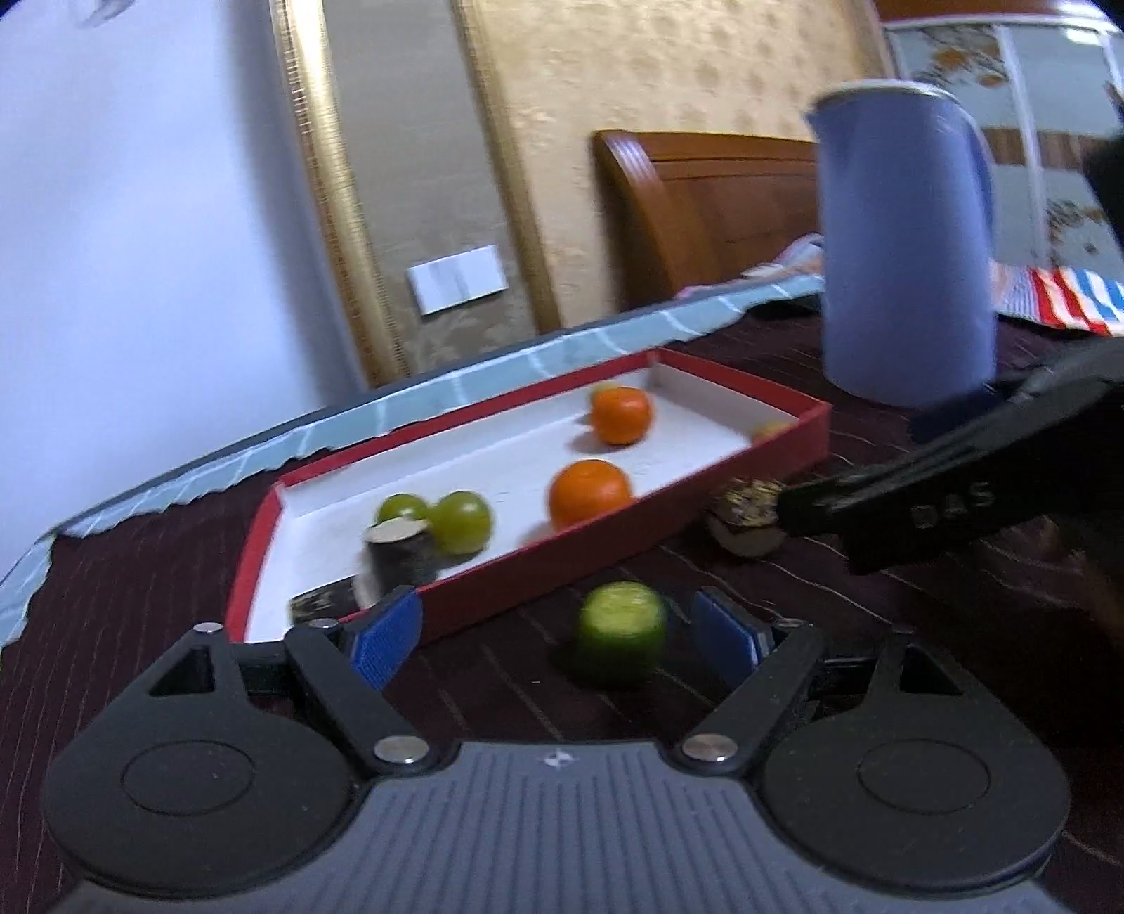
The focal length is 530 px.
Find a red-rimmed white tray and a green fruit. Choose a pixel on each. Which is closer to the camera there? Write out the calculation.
Red-rimmed white tray: pixel (501, 448), depth ≈ 38.3 cm
Green fruit: pixel (458, 519), depth ≈ 26.1 cm
Depths: 26.1 < 38.3
Closer to the camera: green fruit
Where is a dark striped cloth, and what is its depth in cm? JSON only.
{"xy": [123, 591], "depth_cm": 31.5}
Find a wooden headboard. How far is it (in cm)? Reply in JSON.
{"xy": [700, 207], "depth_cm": 113.4}
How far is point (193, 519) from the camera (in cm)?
40.7
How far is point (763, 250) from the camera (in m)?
1.260
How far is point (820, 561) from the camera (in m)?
0.207
